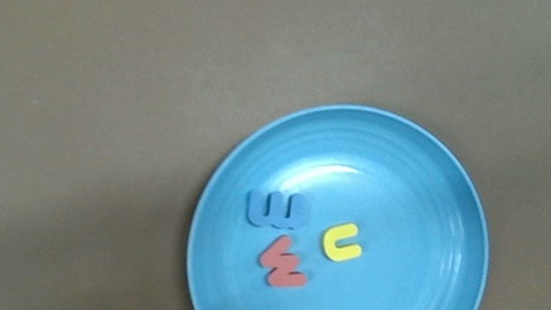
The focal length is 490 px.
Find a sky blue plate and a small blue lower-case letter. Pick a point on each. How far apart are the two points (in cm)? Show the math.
Sky blue plate: at (301, 299), depth ~ 33.0 cm
Small blue lower-case letter: at (270, 211), depth ~ 31.9 cm
Gap in the image plane ~ 6.4 cm
Depth gap = 33.0 - 31.9 = 1.1 cm
Straight-line distance = sqrt(gap in the image plane**2 + depth gap**2) = sqrt(6.4**2 + 1.1**2) = 6.5 cm
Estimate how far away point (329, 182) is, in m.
0.33
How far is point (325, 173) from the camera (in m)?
0.33
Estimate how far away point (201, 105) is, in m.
0.32
